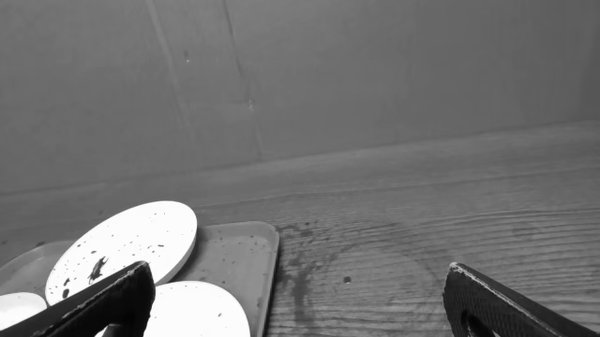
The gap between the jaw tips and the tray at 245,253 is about 12.1 inches.
